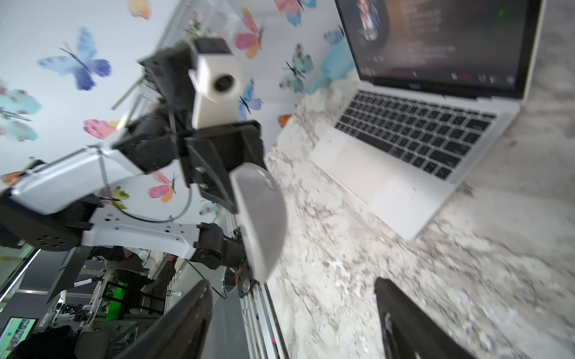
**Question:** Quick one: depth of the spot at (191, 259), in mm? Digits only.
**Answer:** 461

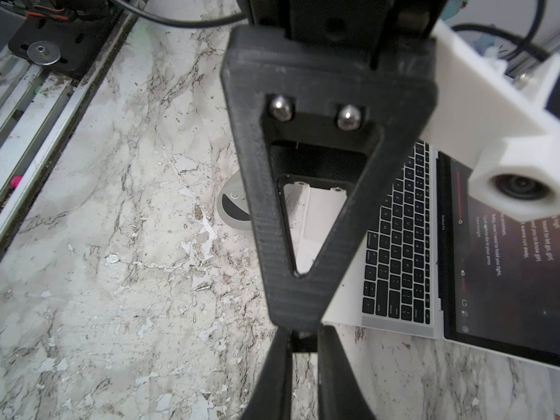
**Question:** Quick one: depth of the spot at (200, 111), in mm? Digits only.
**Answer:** 320

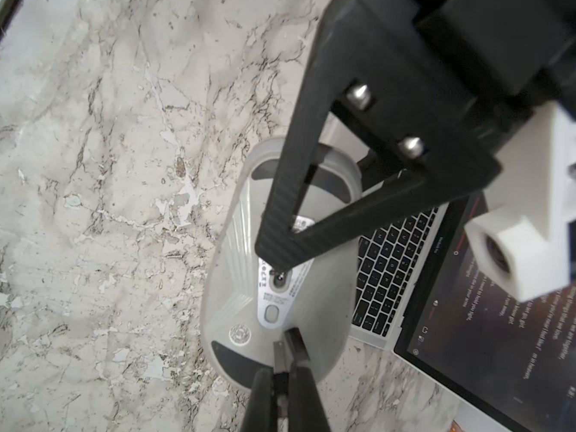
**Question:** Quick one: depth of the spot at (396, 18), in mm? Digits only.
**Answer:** 75

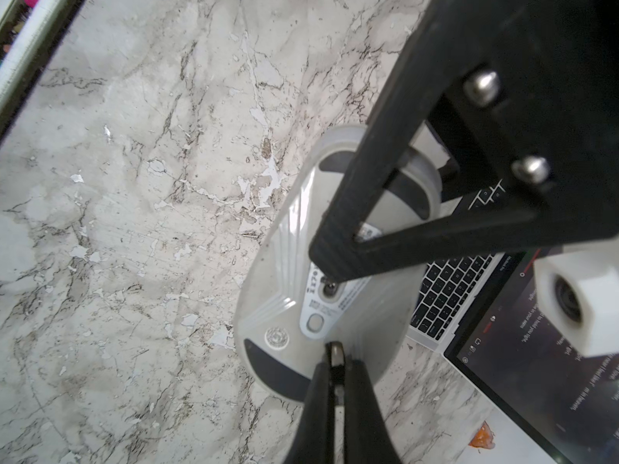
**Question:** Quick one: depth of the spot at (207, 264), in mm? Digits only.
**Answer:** 266

